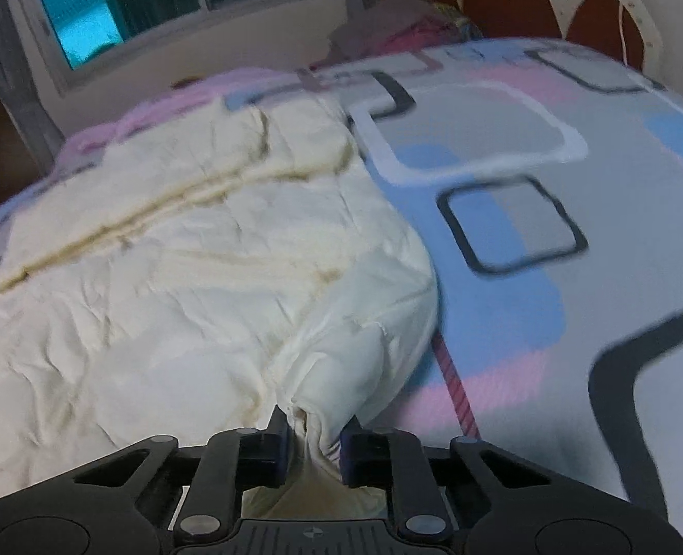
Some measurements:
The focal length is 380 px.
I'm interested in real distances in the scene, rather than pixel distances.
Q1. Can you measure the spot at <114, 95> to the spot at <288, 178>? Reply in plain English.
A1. A string stretched from the spot at <114, 95> to the spot at <288, 178> would measure 1898 mm.

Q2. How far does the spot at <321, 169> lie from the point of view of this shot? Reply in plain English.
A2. The estimated depth of the spot at <321, 169> from the camera is 344 mm.

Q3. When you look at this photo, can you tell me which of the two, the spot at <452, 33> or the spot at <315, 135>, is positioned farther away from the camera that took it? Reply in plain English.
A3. Between the spot at <452, 33> and the spot at <315, 135>, the one lying at greater depth is the spot at <452, 33>.

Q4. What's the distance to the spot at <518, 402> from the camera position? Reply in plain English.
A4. The spot at <518, 402> lies at roughly 181 mm from the camera.

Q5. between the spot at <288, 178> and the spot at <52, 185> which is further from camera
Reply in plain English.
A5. Given the spot at <288, 178> and the spot at <52, 185>, the farther one from the lens is the spot at <52, 185>.

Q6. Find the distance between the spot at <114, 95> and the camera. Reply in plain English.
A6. The spot at <114, 95> is at a depth of 1598 mm.

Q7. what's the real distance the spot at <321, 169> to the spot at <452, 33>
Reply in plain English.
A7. The actual distance between the spot at <321, 169> and the spot at <452, 33> is close to 1303 mm.

